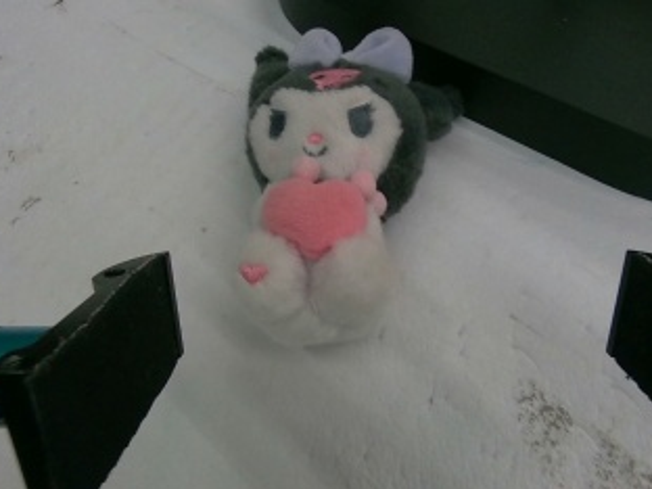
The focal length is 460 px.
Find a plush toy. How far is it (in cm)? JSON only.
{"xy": [345, 120], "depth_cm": 14.3}
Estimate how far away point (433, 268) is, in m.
0.174
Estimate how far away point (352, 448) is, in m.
0.146
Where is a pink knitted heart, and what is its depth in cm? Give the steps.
Location: (312, 212)
Edges: (262, 216), (364, 221)
Span in pixels = √((364 - 262)² + (221 - 216)²) = 102 px
Actual span ≈ 2.9 cm
Depth = focal length × actual span / span in pixels = 460 × 2.9 / 102 = 13.1 cm
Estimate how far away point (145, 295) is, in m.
0.079
